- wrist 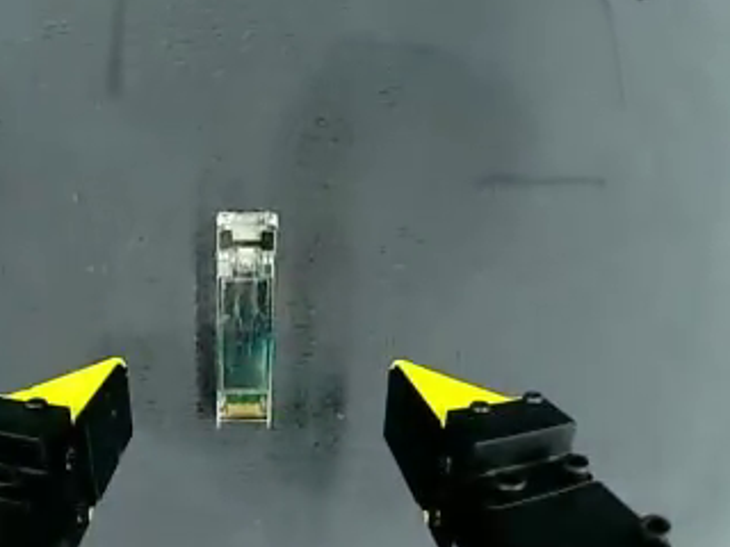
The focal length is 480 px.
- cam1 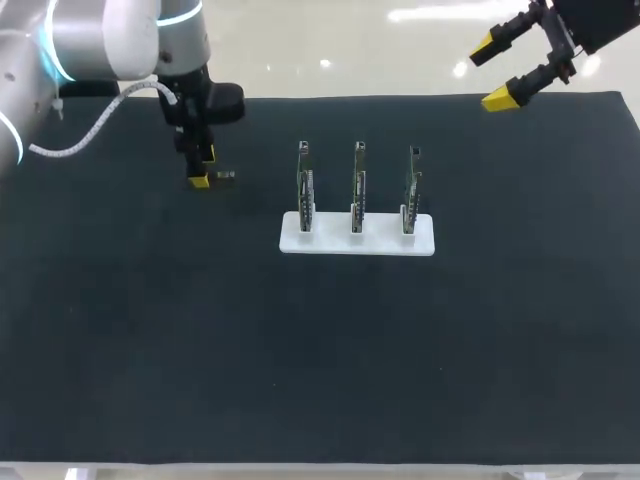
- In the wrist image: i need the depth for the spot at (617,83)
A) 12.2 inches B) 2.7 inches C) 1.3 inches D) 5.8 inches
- D) 5.8 inches
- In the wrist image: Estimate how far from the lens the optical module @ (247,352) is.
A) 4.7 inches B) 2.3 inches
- A) 4.7 inches
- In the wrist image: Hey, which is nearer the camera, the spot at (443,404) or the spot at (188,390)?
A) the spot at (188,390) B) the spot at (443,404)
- B) the spot at (443,404)
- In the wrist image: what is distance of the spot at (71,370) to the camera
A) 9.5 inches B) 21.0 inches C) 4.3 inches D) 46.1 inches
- C) 4.3 inches
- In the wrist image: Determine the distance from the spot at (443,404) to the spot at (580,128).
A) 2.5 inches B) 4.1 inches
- B) 4.1 inches
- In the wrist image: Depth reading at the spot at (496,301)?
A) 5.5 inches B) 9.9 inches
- A) 5.5 inches
